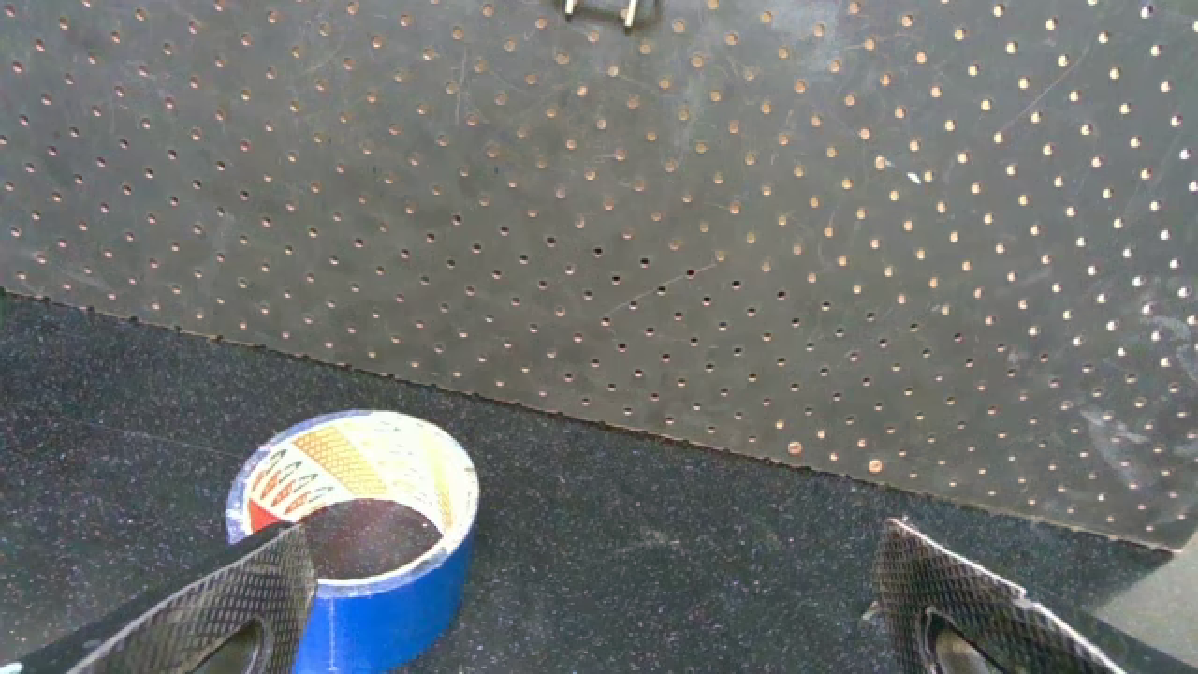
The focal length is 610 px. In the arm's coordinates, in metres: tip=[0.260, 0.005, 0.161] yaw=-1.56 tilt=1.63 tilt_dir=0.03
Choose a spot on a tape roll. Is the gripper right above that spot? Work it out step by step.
Tape roll: pixel (360, 525)
Spot straight below the gripper: below the picture
Error right in the picture ≈ -0.087 m
Error up in the picture ≈ 0.122 m
Picture right, in the arm's axes = (cos(yaw), sin(yaw)) = (cos(-1.56), sin(-1.56)) = (0.011, -1.000)
Picture up, in the arm's axes = (-sin(yaw), cos(yaw)) = (1.000, 0.011)
Move = error right * picture right + error up * picture up = -0.087 * (0.011, -1.000) + 0.122 * (1.000, 0.011) = (0.121, 0.088) m
Target = tip + move = (0.260, 0.005) + (0.121, 0.088) = (0.381, 0.093) m
Distance to move = sqrt(0.121^2 + 0.088^2) = 0.150 m
Lined up (within 0.02 m)? 0.150 >= 0.02, so no
